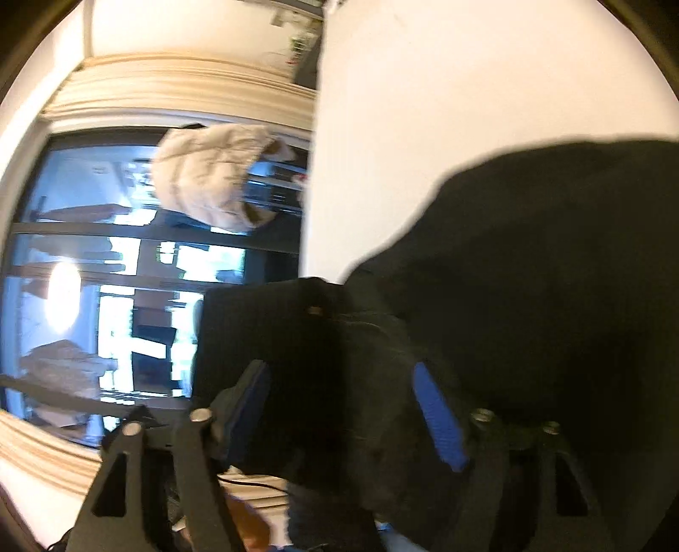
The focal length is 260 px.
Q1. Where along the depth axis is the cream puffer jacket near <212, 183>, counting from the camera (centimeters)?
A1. 96.0

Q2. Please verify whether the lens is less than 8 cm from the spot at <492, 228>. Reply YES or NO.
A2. NO

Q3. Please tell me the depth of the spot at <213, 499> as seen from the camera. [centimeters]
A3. 4.0

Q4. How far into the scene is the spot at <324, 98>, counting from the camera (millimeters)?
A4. 525

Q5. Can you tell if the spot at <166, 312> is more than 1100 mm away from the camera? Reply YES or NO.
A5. YES

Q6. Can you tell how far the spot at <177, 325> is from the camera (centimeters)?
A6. 231.1

